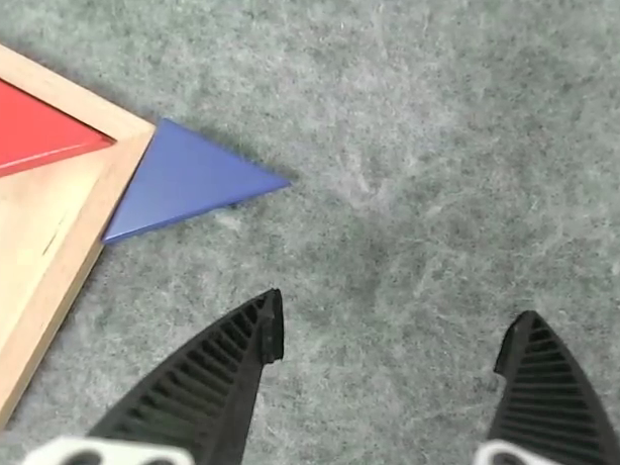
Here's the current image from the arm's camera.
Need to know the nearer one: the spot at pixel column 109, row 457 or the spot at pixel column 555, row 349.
spot at pixel column 109, row 457
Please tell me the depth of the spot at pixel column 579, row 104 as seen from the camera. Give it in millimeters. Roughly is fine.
178
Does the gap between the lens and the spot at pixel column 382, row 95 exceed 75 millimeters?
Yes.
